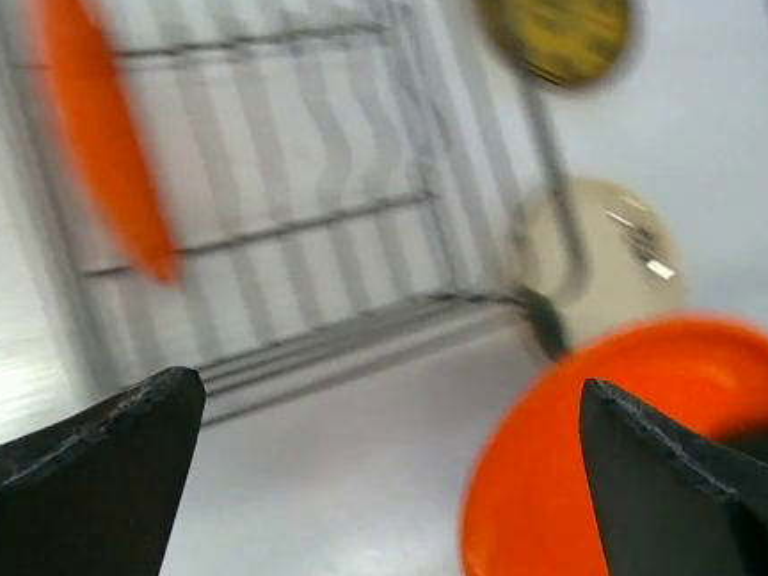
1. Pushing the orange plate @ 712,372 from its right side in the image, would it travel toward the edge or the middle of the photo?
The middle.
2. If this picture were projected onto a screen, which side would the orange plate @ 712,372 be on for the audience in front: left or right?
Right.
